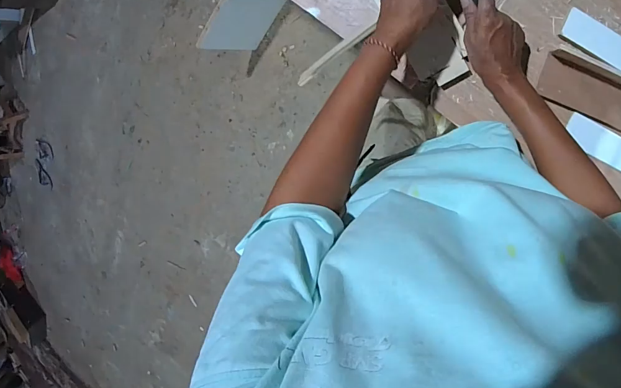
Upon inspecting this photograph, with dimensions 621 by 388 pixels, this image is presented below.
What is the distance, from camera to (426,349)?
0.650 ft

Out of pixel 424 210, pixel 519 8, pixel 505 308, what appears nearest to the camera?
pixel 505 308

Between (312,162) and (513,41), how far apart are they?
266 mm

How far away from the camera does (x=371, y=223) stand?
27.6 centimetres

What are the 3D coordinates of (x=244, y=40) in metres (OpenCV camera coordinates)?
(-0.281, -0.572, 1.385)

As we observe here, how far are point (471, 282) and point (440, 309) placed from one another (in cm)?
2.7

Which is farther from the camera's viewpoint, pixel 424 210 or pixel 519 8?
pixel 519 8

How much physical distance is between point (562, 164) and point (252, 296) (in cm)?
32.0

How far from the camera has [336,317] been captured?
0.225 meters

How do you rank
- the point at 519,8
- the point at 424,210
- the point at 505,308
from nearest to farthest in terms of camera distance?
the point at 505,308 < the point at 424,210 < the point at 519,8

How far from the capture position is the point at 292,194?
35.3 cm

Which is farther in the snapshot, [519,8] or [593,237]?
[519,8]

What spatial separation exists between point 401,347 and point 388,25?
31.1 centimetres

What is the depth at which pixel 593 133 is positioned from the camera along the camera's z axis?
40.8 centimetres

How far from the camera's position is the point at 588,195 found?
0.303 m

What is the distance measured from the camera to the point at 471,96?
46.0 centimetres

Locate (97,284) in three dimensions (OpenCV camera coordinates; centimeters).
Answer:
(-145.4, 61.1, 221.3)

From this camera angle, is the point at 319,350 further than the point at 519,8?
No

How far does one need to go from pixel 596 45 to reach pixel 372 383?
0.472m

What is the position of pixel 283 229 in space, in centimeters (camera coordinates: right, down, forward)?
(-2.2, 2.7, 29.5)

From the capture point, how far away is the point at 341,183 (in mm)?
364

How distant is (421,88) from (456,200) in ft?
0.786

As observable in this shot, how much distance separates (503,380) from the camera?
167 millimetres
